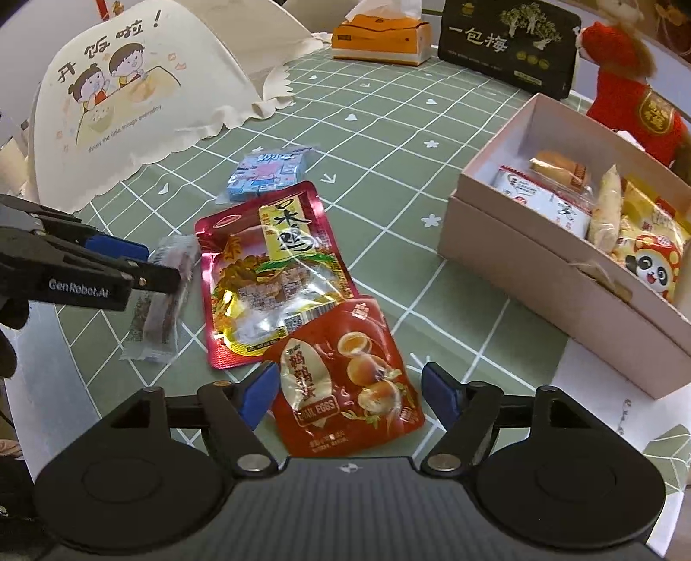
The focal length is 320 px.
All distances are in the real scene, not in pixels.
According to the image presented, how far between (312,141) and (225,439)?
0.300 meters

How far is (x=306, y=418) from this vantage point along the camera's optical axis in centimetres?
14.5

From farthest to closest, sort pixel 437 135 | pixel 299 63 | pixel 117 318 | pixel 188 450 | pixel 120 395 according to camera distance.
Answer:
pixel 299 63 → pixel 437 135 → pixel 117 318 → pixel 120 395 → pixel 188 450

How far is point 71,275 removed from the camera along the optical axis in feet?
0.333

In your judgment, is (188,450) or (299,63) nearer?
(188,450)

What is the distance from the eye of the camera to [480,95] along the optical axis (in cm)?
34.7

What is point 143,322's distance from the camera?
197 mm

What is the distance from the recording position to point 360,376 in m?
0.151

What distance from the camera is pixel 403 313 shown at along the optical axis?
18.8cm

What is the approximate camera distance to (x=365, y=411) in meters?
0.143

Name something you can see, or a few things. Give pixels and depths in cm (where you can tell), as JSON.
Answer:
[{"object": "black box", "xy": [510, 43], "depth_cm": 33.5}, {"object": "red plush toy", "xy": [626, 86]}, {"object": "orange tissue box", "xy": [380, 36], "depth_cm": 39.0}, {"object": "red quail egg pouch", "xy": [345, 380], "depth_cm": 15.1}, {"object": "beige cardboard box", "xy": [539, 268], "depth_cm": 15.7}, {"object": "magenta foil pouch", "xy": [271, 268], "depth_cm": 19.7}]

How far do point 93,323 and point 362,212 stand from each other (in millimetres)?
237

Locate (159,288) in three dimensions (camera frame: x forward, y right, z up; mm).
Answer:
(180, -120, 2)

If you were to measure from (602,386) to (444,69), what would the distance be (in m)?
0.493

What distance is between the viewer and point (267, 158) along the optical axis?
0.268 metres

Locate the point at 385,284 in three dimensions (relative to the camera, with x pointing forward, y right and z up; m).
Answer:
(0.201, 0.023, 0.004)

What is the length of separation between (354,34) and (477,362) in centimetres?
51.8

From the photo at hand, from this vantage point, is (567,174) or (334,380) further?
(567,174)
